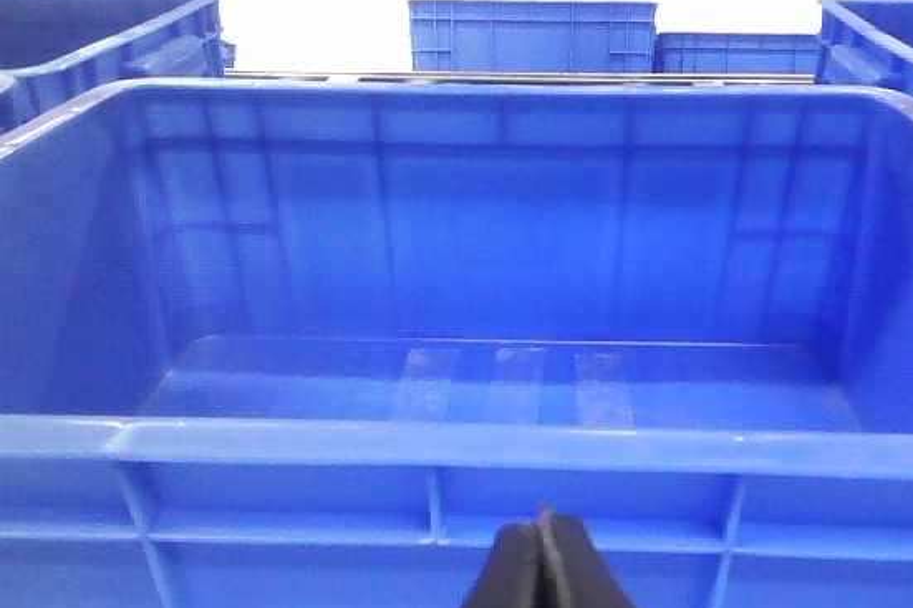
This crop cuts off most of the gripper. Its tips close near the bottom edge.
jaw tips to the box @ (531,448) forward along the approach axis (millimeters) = 54
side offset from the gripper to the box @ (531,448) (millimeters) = 1 left
